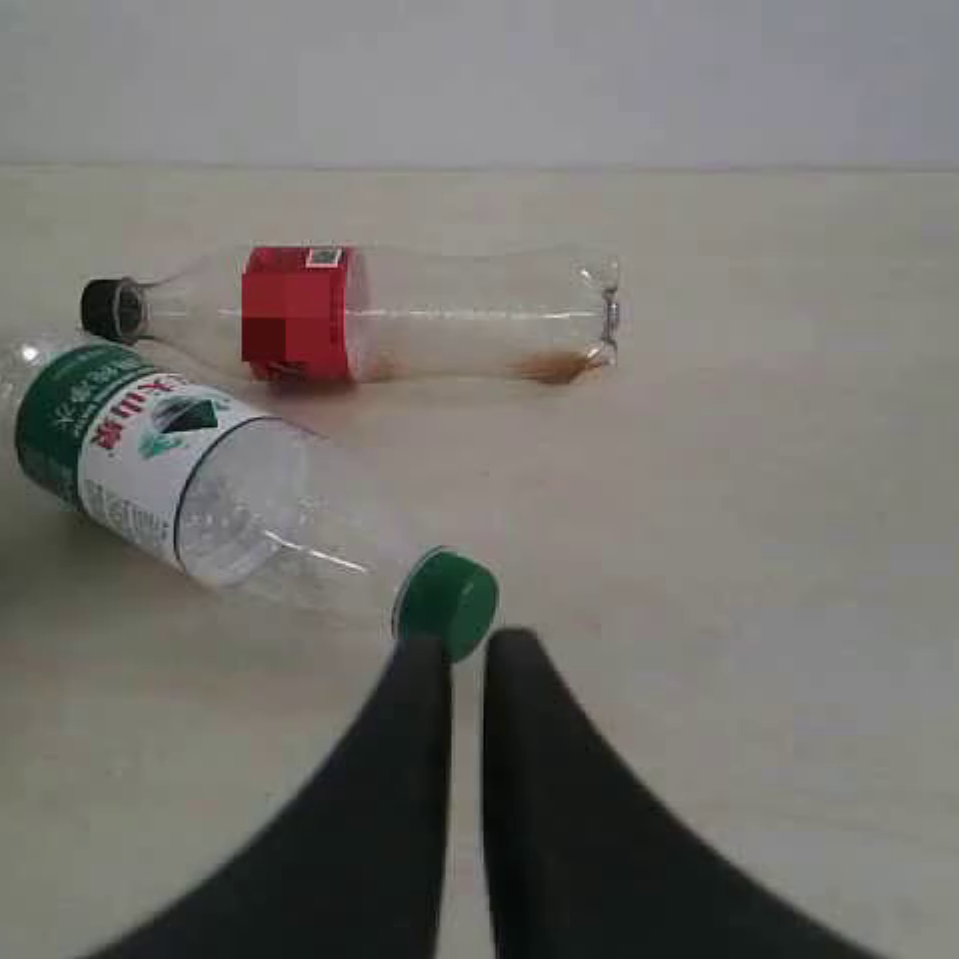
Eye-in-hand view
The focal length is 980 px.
Would a sideways shift to the camera's right take the gripper toward or away from the red-label bottle at (364, 318)? Away from
Cutting a taut straight cable from the camera to each object, which object, the red-label bottle at (364, 318) or the green cap at (448, 602), gets the longer cable? The red-label bottle
